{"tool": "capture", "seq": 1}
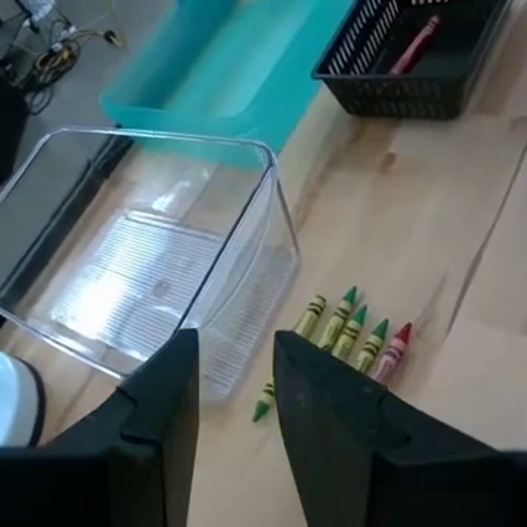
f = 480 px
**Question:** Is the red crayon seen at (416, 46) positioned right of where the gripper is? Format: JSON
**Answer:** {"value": true}

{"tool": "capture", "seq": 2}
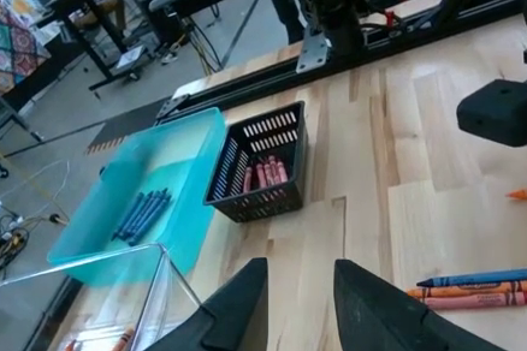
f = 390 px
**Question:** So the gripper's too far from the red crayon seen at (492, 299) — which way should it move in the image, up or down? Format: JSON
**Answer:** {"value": "down"}

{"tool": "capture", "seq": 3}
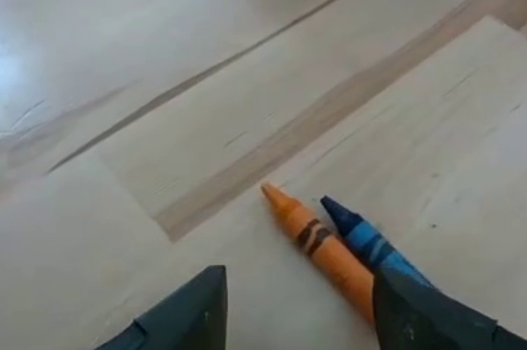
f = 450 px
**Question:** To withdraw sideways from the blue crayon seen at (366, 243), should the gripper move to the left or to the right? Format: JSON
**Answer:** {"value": "left"}

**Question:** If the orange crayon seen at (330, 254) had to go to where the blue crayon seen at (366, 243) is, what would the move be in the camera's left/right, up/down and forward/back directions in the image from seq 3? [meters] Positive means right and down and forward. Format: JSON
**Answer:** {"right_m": 0.010, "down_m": -0.003, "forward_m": 0.002}

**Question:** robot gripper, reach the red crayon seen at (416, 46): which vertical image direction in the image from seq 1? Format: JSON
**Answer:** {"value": "up"}

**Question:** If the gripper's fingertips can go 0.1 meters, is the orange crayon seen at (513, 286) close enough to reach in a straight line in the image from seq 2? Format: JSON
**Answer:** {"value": false}

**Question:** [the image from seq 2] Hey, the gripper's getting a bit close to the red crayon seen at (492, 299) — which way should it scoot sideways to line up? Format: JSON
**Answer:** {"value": "right"}

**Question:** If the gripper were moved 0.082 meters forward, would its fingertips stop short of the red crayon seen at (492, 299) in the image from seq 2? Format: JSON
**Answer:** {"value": true}

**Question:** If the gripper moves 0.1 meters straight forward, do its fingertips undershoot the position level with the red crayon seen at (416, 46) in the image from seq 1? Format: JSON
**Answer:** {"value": true}

